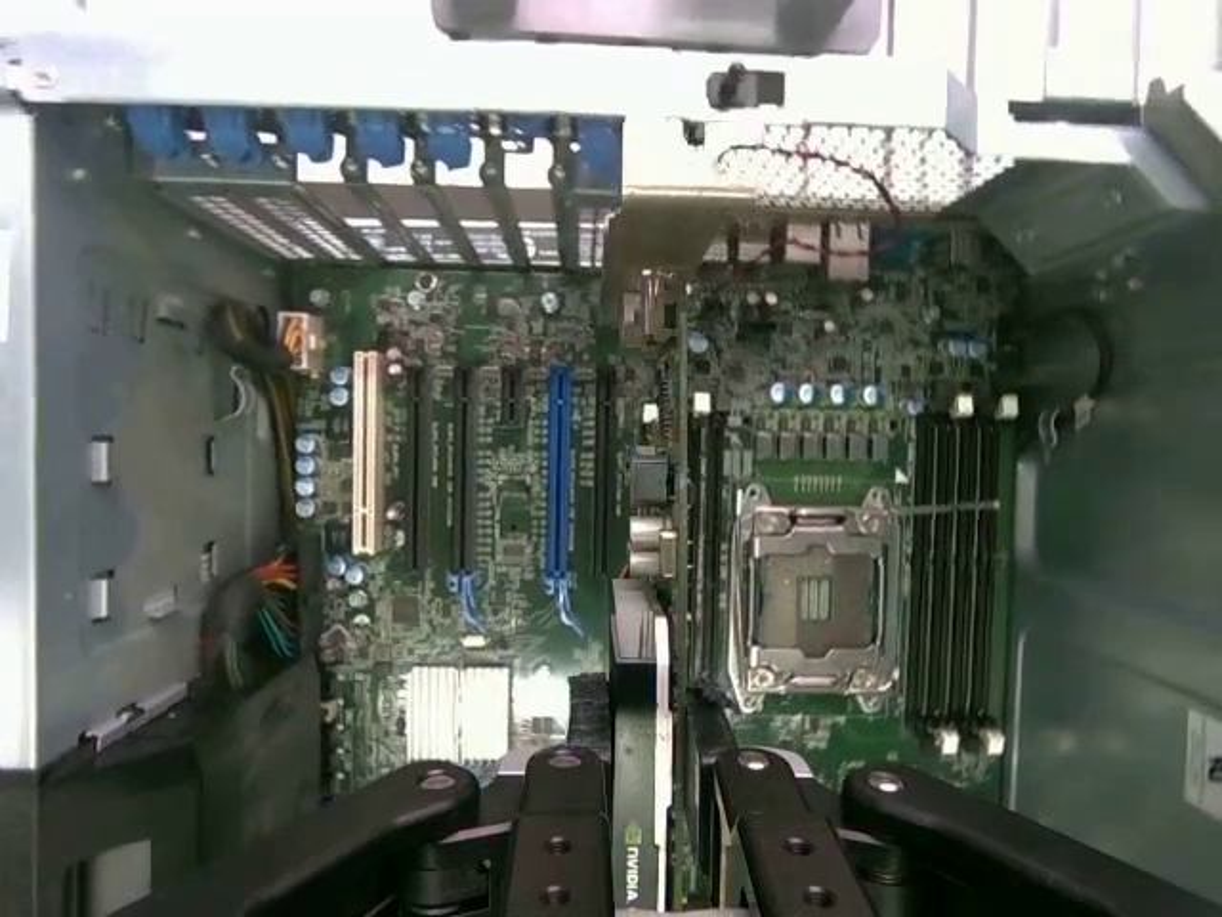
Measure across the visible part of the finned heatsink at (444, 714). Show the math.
Physical size ≈ 4.5 cm
Opposite edges: (405, 714), (508, 714)
Size in the image = 508 - 405 = 103 px
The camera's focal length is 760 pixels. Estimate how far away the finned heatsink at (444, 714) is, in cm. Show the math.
Distance from the camera = focal length · physical size / size in the image = 760 · 4.5 / 103 = 33.2 cm
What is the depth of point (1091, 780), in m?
0.28
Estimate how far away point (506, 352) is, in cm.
33.1
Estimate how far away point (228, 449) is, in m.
0.28
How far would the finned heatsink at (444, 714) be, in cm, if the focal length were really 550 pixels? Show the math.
Distance from the camera = focal length · physical size / size in the image = 550 · 4.5 / 103 = 24.0 cm
